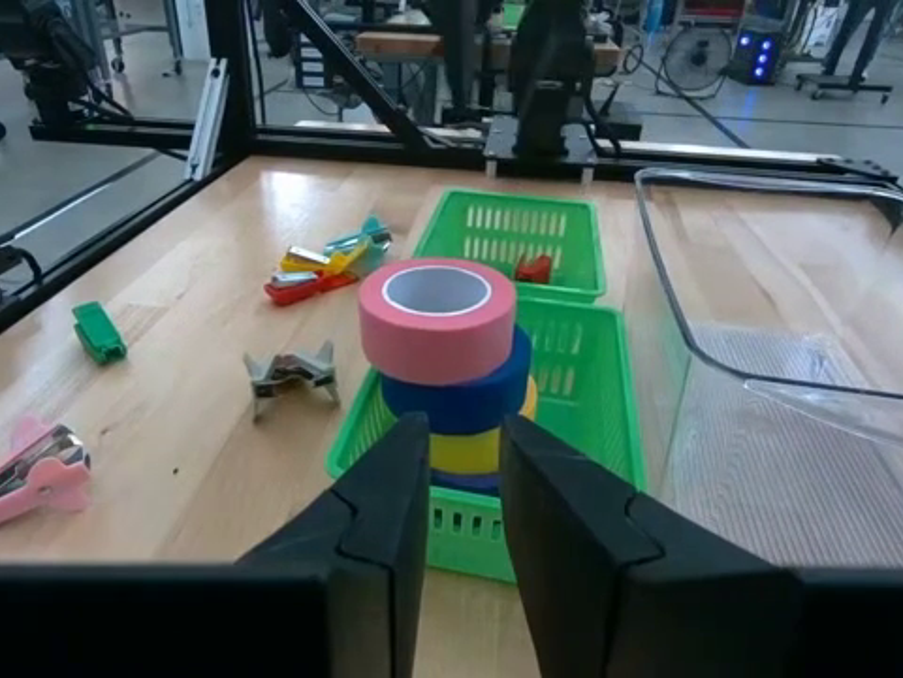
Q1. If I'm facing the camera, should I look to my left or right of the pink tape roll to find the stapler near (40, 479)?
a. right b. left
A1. a.

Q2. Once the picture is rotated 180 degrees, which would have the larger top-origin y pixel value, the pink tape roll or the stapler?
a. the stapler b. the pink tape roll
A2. b.

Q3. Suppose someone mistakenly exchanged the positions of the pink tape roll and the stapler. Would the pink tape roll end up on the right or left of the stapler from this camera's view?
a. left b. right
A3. a.

